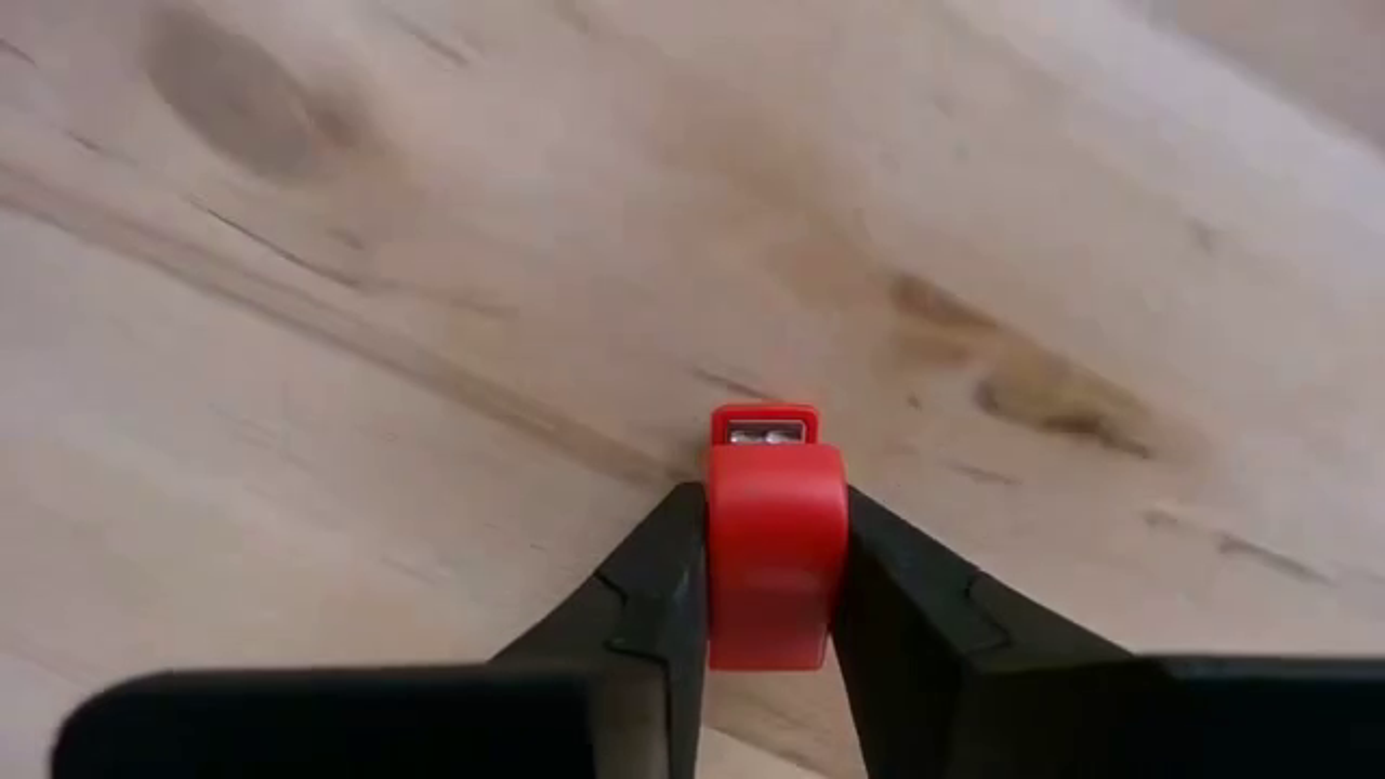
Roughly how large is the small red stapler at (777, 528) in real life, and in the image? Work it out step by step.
Actual size ≈ 3.7 cm
Opposite edges: (777, 403), (777, 669)
Apparent size = 669 − 403 = 266 px
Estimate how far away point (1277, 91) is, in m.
0.093
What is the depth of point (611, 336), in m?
0.109
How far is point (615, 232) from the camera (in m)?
0.104
